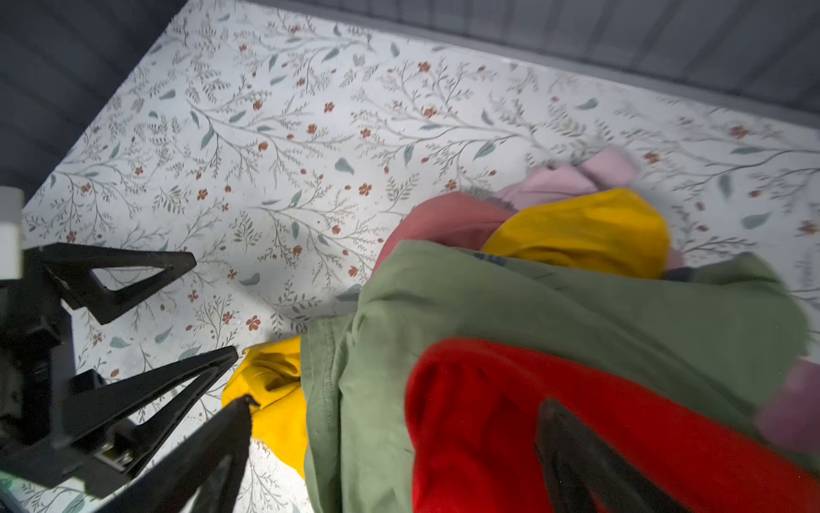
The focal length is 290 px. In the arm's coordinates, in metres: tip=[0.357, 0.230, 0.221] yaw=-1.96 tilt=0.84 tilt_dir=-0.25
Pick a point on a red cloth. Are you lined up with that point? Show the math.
Red cloth: at (454, 219)
Going straight down, the gripper lands at: (423, 382)
Gap right in the picture ≈ 0.037 m
Gap up in the picture ≈ 0.135 m
Picture right, in the arm's axes = (cos(yaw), sin(yaw)) = (cos(-1.96), sin(-1.96)) = (-0.379, -0.925)
Picture up, in the arm's axes = (-sin(yaw), cos(yaw)) = (0.925, -0.379)
Move = gap right × picture right + gap up × picture up = 0.037 × (-0.379, -0.925) + 0.135 × (0.925, -0.379) = (0.111, -0.085) m
Target = tip + move = (0.357, 0.230) + (0.111, -0.085) = (0.468, 0.145) m
Distance to move = √(0.111² + (-0.085)²) = 0.140 m
Lined up (within 0.02 m)? 0.140 ≥ 0.02, so no
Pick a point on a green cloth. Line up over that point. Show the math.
Green cloth: at (707, 339)
Going straight down, the gripper lands at: (423, 382)
Gap right in the picture ≈ 0.152 m
Gap up in the picture ≈ 0.025 m
Picture right, in the arm's axes = (cos(yaw), sin(yaw)) = (cos(-1.96), sin(-1.96)) = (-0.379, -0.925)
Picture up, in the arm's axes = (-sin(yaw), cos(yaw)) = (0.925, -0.379)
Move = gap right × picture right + gap up × picture up = 0.152 × (-0.379, -0.925) + 0.025 × (0.925, -0.379) = (-0.034, -0.150) m
Target = tip + move = (0.357, 0.230) + (-0.034, -0.150) = (0.323, 0.080) m
Distance to move = √((-0.034)² + (-0.150)²) = 0.154 m
Lined up before moving (within 0.02 m)? 0.154 ≥ 0.02, so no
